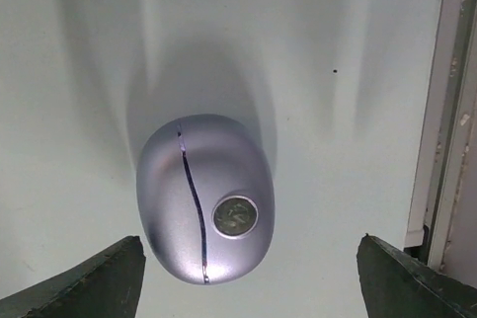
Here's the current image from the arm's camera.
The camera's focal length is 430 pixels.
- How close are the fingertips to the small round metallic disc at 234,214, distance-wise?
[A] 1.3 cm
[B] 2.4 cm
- A
